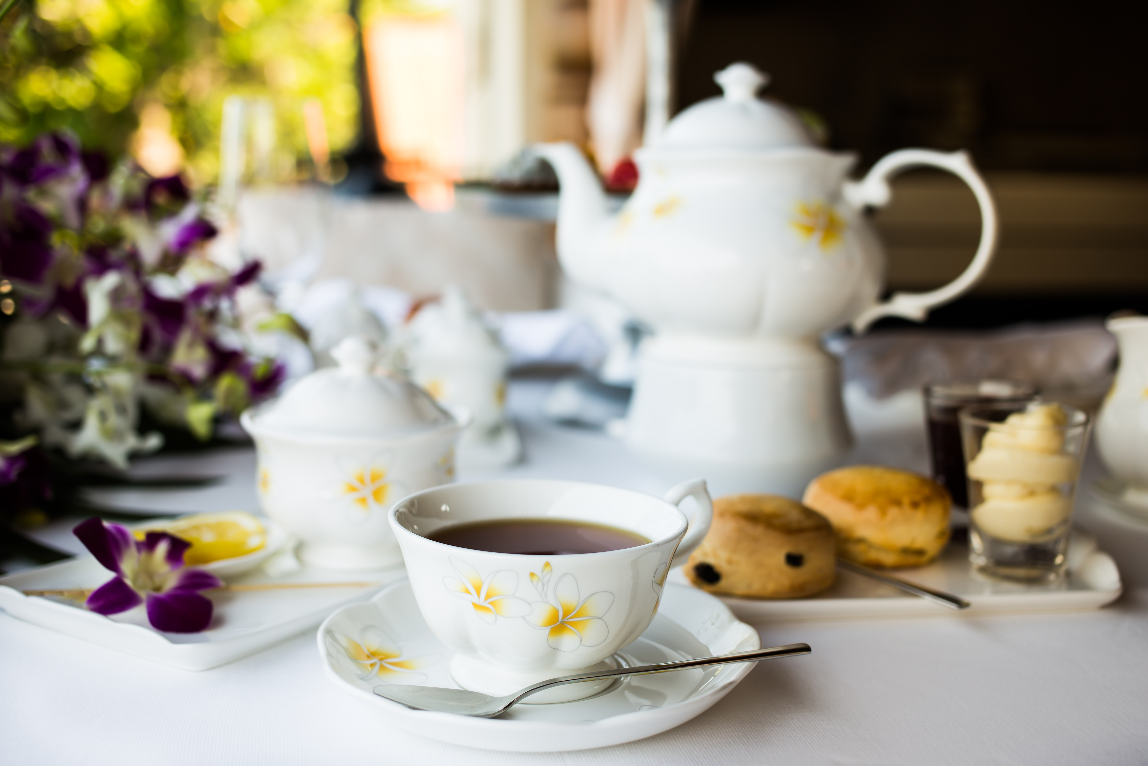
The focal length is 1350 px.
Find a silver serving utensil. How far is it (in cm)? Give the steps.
Position in the image: (498, 705)
Opposite edges: (374, 691), (808, 647)
Size in the image = √((808 - 374)² + (691 - 647)²) = 436 px
Physical size ≈ 14.6 cm
Distance = focal length · physical size / size in the image = 1350 · 14.6 / 436 = 45.2 cm
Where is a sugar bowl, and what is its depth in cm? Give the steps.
Position in the image: (348, 457)
Opposite edges: (307, 560), (378, 347)
Size in the image = √((378 - 307)² + (560 - 347)²) = 225 px
Physical size ≈ 9.8 cm
Distance = focal length · physical size / size in the image = 1350 · 9.8 / 225 = 58.8 cm
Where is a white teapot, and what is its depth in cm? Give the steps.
Position in the image: (743, 280)
Opposite edges: (743, 63), (743, 490)
Size in the image = 490 - 63 = 427 px
Physical size ≈ 22.2 cm
Distance = focal length · physical size / size in the image = 1350 · 22.2 / 427 = 70.2 cm
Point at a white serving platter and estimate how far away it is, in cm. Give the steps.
Position in the image: (954, 580)
Opposite edges: (672, 580), (1119, 577)
Size in the image = √((1119 - 672)² + (580 - 577)²) = 447 px
Physical size ≈ 18.8 cm
Distance = focal length · physical size / size in the image = 1350 · 18.8 / 447 = 56.8 cm
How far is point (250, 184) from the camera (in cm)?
89.0
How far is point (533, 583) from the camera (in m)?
0.45
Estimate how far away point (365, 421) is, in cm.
58.9
